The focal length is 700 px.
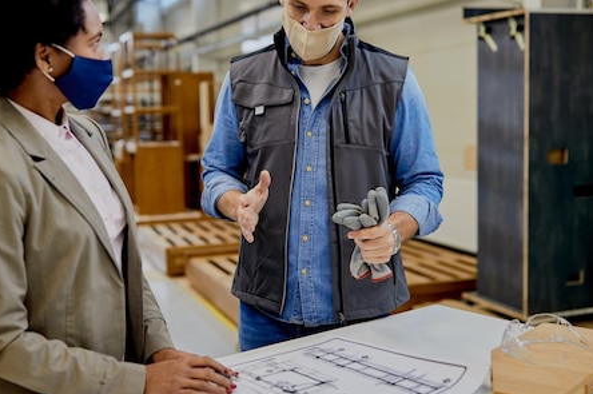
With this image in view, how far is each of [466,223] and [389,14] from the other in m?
2.34

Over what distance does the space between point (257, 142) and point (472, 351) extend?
0.80 meters

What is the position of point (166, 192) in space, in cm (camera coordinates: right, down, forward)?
(-149, -5, 789)

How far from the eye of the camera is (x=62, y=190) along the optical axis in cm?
131

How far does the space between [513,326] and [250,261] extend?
74 centimetres

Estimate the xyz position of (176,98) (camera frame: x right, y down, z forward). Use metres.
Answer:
(-1.45, -1.20, 8.35)

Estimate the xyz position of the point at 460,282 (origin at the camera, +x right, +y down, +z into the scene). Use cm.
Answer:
(112, 59, 487)

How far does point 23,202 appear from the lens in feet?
4.07

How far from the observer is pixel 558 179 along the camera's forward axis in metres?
4.08

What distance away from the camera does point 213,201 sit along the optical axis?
6.41 ft

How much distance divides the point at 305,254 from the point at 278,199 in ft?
0.55

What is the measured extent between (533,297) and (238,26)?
354 inches

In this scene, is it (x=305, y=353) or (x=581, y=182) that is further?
(x=581, y=182)

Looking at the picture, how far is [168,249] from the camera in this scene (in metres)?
6.32

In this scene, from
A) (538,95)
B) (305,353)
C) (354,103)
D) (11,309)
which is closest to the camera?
(11,309)

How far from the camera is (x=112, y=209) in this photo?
4.92 feet

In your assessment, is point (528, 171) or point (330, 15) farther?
point (528, 171)

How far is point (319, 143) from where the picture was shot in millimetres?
1903

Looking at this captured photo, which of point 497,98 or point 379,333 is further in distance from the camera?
point 497,98

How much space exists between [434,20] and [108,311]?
5.54 m

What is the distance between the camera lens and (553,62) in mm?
4000

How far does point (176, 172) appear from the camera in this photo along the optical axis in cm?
796

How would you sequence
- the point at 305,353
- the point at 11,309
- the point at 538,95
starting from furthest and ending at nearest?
the point at 538,95
the point at 305,353
the point at 11,309
